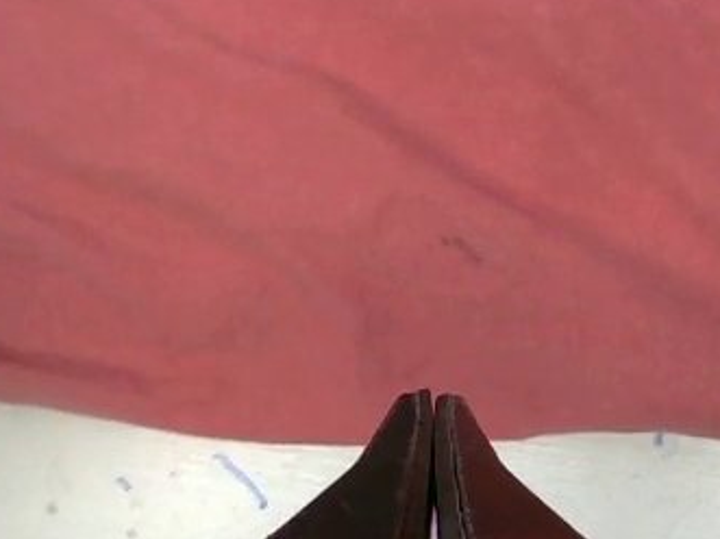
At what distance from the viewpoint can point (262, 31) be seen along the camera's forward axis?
0.269m

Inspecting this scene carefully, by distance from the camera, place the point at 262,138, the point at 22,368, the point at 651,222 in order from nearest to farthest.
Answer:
the point at 651,222 < the point at 262,138 < the point at 22,368

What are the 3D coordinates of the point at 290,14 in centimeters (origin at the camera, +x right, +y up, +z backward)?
(-2.0, 7.7, -26.6)

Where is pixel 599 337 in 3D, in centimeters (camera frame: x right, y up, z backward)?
(7.0, -2.0, -24.6)

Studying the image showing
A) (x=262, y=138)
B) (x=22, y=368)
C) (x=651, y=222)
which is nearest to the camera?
(x=651, y=222)

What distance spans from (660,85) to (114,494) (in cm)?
22.3

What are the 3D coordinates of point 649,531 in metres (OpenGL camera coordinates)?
(0.087, -0.079, -0.247)

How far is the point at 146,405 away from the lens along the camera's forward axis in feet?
0.946

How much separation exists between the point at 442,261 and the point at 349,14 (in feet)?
0.260

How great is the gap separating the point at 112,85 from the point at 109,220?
0.043 metres

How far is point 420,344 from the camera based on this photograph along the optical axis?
261mm

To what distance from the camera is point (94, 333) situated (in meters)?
0.289

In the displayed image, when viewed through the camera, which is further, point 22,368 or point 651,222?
point 22,368

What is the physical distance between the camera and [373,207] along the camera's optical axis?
26.3cm

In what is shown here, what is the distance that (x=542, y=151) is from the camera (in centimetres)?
24.8

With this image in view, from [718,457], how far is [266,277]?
147mm

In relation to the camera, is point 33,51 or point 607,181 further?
point 33,51

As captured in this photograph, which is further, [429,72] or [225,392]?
[225,392]

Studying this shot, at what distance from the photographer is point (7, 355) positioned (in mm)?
301

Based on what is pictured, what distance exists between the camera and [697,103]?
23.4 cm

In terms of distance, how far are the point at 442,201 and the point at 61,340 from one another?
0.136 meters

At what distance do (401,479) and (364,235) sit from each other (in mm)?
166

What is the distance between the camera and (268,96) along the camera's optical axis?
0.269m
